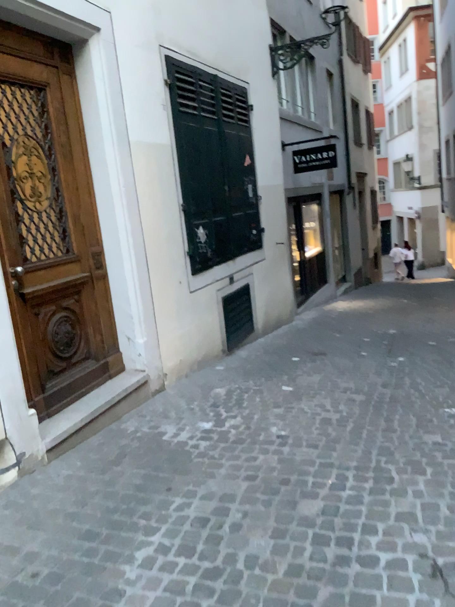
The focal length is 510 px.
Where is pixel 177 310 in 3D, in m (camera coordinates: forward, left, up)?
(4.64, 0.45, -0.13)

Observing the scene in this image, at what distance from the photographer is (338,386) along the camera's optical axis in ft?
13.9

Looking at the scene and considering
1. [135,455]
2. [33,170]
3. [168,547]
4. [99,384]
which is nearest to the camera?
[168,547]

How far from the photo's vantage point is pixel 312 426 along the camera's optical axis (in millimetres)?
3387

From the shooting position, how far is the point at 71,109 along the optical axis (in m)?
3.75

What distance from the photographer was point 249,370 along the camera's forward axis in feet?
16.1

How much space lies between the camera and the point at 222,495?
257cm

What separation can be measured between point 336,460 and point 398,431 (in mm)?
580

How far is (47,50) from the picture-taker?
350 cm

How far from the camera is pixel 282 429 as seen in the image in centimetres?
338

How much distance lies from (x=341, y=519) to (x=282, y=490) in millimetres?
377

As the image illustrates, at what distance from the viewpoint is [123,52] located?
3.98m

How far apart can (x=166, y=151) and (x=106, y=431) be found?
251 centimetres

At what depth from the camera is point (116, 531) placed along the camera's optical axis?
91.8 inches

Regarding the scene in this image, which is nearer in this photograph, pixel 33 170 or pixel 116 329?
pixel 33 170

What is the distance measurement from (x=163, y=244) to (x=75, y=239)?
0.91 metres

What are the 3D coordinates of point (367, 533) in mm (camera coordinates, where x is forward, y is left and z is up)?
(2145, -596, -1001)

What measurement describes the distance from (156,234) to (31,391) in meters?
1.84

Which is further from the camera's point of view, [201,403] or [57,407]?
[201,403]

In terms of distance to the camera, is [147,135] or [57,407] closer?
[57,407]

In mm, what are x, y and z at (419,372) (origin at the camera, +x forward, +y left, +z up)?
(4477, -1705, -666)

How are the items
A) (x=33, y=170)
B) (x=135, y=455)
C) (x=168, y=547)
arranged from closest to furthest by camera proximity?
(x=168, y=547)
(x=135, y=455)
(x=33, y=170)

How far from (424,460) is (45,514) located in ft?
6.55
